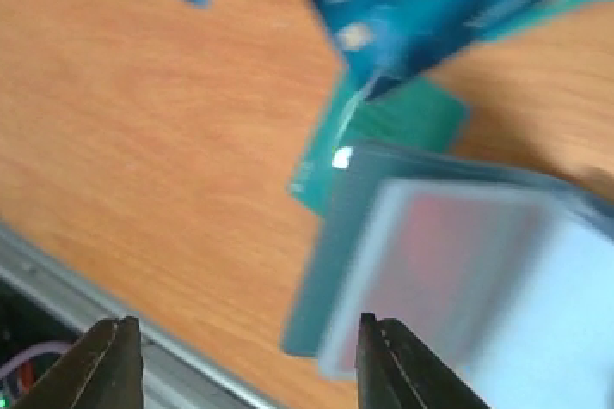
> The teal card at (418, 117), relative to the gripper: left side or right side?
Right
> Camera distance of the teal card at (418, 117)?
Around 0.267 m
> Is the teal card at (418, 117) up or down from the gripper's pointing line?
Down
